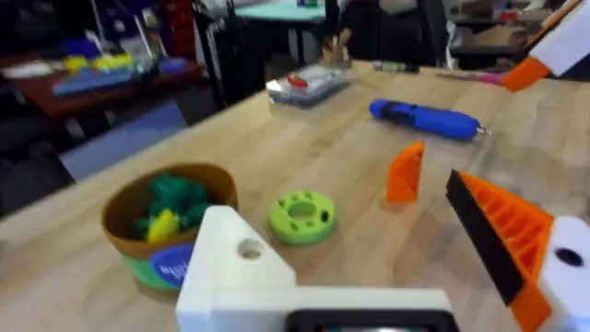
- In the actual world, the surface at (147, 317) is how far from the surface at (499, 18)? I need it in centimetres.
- I'd say 207.4 cm.
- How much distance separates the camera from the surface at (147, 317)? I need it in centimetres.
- 34.4 cm, roughly.
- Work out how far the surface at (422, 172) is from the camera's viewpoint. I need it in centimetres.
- 52.0 cm.
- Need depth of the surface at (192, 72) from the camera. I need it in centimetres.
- 156.0 cm, roughly.
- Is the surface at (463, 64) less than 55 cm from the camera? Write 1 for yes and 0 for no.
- 0
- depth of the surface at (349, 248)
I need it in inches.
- About 15.8 in from the camera.
